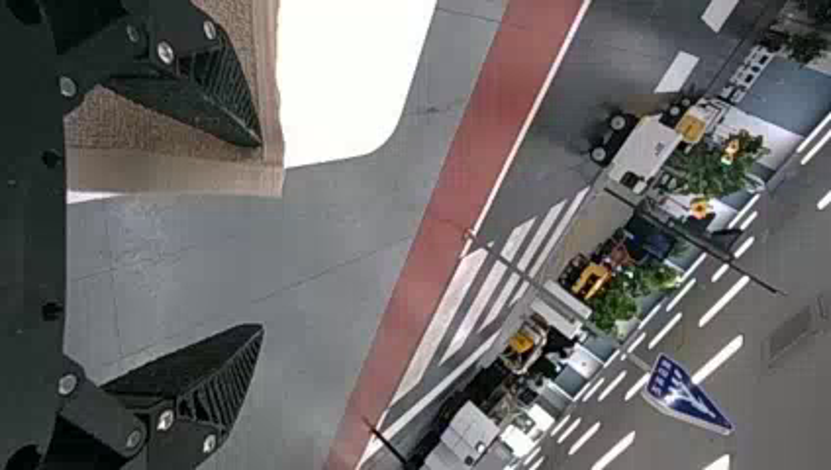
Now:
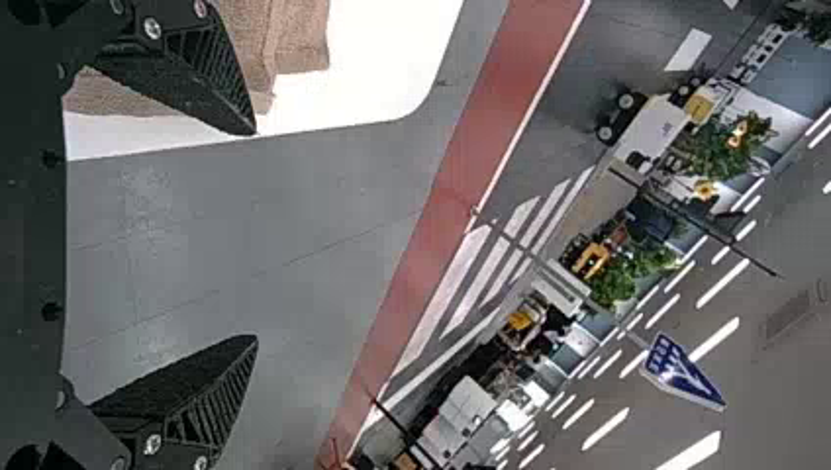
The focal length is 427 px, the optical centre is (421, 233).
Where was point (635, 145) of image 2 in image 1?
[629, 165]
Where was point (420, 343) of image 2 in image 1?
[419, 369]
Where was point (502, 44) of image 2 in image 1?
[491, 70]
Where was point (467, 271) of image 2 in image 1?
[465, 294]
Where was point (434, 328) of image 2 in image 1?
[433, 353]
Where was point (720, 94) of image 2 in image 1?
[710, 114]
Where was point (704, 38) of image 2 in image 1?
[691, 60]
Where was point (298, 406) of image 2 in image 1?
[294, 438]
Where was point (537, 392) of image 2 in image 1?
[542, 416]
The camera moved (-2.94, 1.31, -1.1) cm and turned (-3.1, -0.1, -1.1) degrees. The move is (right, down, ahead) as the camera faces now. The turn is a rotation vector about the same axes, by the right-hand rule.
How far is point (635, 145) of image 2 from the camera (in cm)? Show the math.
In image 1: (629, 165)
Lens distortion: small
Without the rotation = (629, 165) rotated by (3.1, 0.1, 1.1) degrees = (633, 145)
Disparity in x = 633 - 635 = -2 px, too small to triangulate
Depth ≈ 442.2 cm
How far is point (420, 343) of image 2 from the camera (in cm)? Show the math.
In image 1: (419, 369)
Lens distortion: small
Without the rotation = (419, 369) rotated by (3.1, 0.1, 1.1) degrees = (417, 344)
Disparity in x = 417 - 420 = -3 px, too small to triangulate
Depth ≈ 486.9 cm
